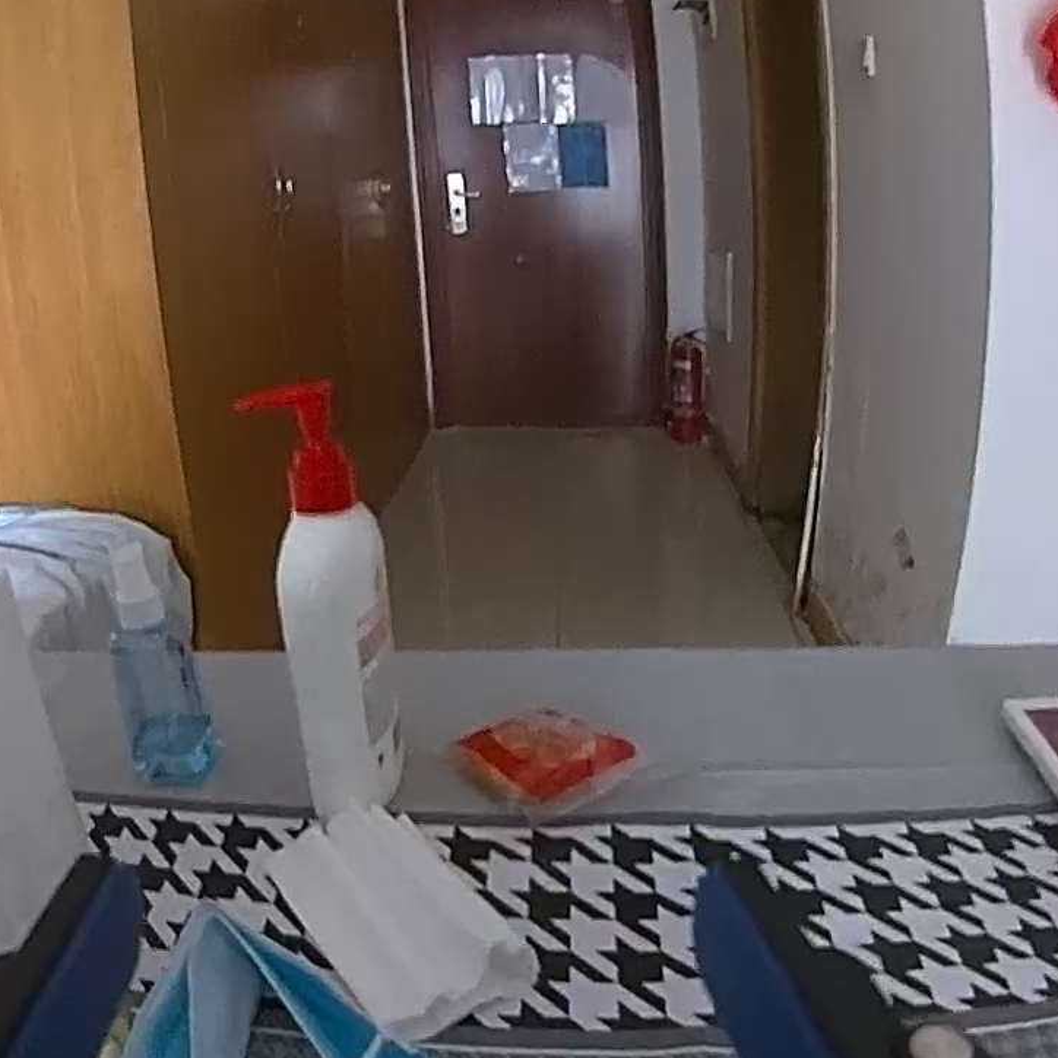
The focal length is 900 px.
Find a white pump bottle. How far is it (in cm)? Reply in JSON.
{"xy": [338, 632], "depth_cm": 37.1}
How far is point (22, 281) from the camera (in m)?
1.336
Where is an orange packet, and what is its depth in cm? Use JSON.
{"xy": [542, 759], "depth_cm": 40.8}
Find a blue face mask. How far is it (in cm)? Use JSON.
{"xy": [209, 1020], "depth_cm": 27.8}
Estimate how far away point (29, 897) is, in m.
0.325
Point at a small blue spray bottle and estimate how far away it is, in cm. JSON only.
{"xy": [160, 690], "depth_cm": 43.1}
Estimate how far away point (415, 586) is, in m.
2.444
